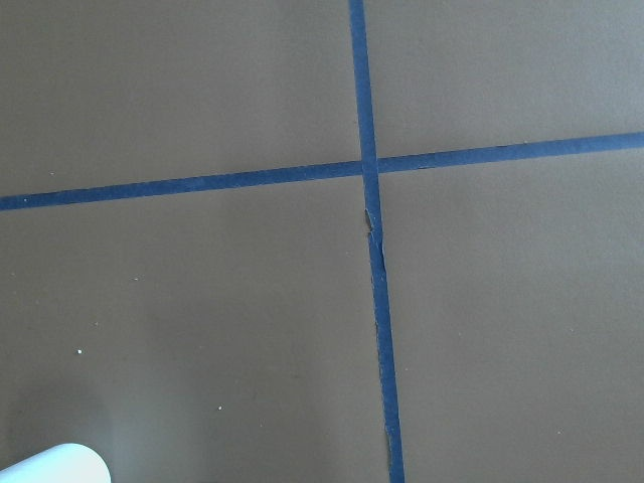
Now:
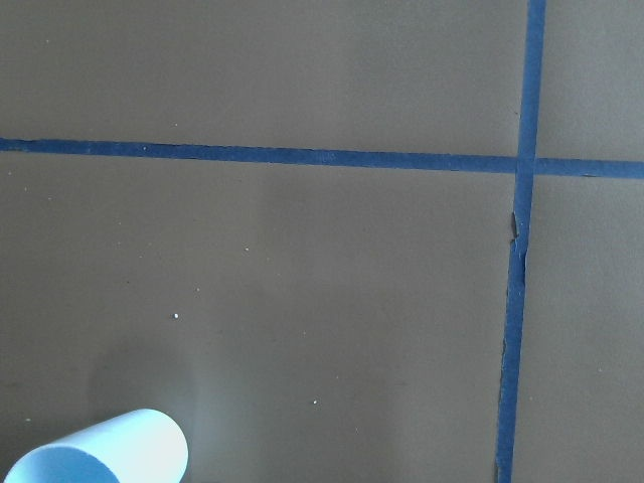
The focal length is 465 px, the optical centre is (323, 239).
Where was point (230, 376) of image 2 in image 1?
[139, 399]
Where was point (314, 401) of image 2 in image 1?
[219, 408]
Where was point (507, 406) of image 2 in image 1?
[388, 379]
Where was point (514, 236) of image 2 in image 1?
[370, 230]
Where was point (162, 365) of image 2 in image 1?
[74, 400]
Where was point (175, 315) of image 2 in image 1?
[79, 351]
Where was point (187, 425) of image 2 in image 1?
[107, 452]
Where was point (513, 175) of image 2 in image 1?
[361, 176]
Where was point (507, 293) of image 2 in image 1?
[372, 280]
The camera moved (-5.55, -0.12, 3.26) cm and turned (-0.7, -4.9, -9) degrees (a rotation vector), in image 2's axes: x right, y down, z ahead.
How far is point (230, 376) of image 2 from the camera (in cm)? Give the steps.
Match in image 1: (139, 399)
Lens distortion: small
Corrected for the turn = (139, 399) rotated by (0.7, 4.9, 9) degrees = (163, 361)
Parallax in x = 163 − 230 = -67 px
Pixels from centre = 163 − 323 = -160 px
Depth = (focal length × move right − pixels from centre × move ahead) ÷ parallax = (465 × (-5.55) − (-160) × 3.26) ÷ (-67) = (-2580.75 − (-521.6)) ÷ (-67) = -2059.15 ÷ (-67) = 30.7 cm
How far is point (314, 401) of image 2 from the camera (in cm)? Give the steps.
Match in image 1: (219, 408)
Lens distortion: small
Corrected for the turn = (219, 408) rotated by (0.7, 4.9, 9) degrees = (236, 384)
Parallax in x = 236 − 314 = -78 px
Pixels from centre = 236 − 323 = -87 px
Depth = (focal length × move right − pixels from centre × move ahead) ÷ parallax = (465 × (-5.55) − (-87) × 3.26) ÷ (-78) = (-2580.75 − (-283.62)) ÷ (-78) = -2297.13 ÷ (-78) = 29.5 cm
